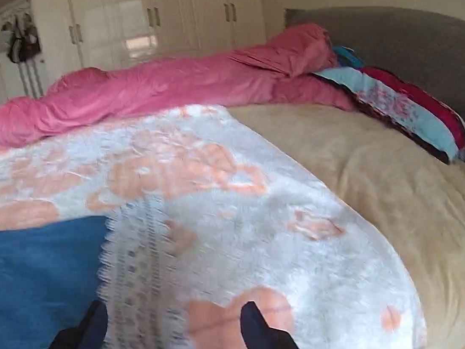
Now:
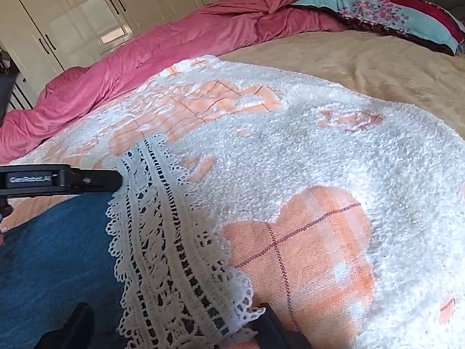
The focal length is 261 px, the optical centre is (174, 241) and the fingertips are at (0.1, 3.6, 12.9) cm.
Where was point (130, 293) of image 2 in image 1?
[111, 330]
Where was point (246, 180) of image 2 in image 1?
[213, 266]
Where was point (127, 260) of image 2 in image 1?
[112, 306]
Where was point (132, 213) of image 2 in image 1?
[124, 268]
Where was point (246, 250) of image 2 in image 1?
[199, 322]
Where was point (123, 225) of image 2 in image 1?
[113, 276]
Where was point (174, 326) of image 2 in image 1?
out of view
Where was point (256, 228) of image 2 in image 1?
[210, 308]
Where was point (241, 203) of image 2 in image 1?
[205, 285]
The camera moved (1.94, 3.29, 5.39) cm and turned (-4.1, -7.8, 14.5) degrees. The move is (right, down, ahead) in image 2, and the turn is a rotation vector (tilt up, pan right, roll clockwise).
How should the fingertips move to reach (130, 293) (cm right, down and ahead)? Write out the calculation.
In image 1: (111, 330)
Lens distortion: small
Corrected for the turn = (111, 330) rotated by (4.1, 7.8, -14.5) degrees = (169, 316)
Parallax in x = 169 - 130 = 39 px
Pixels from centre = 169 - 174 = -5 px
Depth = (focal length * move right - pixels from centre * move ahead) / parallax = (261 * 1.94 - (-5) * 5.39) / 39 = (506.34 - (-26.95)) / 39 = 533.29 / 39 = 13.7 cm
Right of the camera = (x - centre x) * depth / focal length = (130 - 174) * 13.7 / 261 = -2.3 cm
Down from the camera = (y - centre y) * depth / focal length = (293 - 241) * 13.7 / 261 = 2.7 cm
From the fingertips = (right, down, depth) - fingertips = (-2.3, 2.7, 13.7) - (0.1, 3.6, 12.9) = (-2.4, -0.9, 0.8) cm
Between the fingers? maybe
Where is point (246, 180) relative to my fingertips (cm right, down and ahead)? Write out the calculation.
In image 1: (213, 266)
Lens distortion: small
Corrected for the turn = (213, 266) rotated by (4.1, 7.8, -14.5) degrees = (253, 232)
Parallax in y = 232 - 180 = 52 px
Pixels from centre = 232 - 241 = -9 px
Depth = (focal length * move down - pixels from centre * move ahead) / parallax = (261 * 3.29 - (-9) * 5.39) / 52 = (858.69 - (-48.51)) / 52 = 907.2 / 52 = 17.4 cm
Right of the camera ≈ 5.1 cm
Down from the camera ≈ -4.3 cm
From the fingertips = (right, down, depth) - fingertips = (5.1, -4.3, 17.4) - (0.1, 3.6, 12.9) = (5.0, -7.9, 4.5) cm
Between the fingers? no
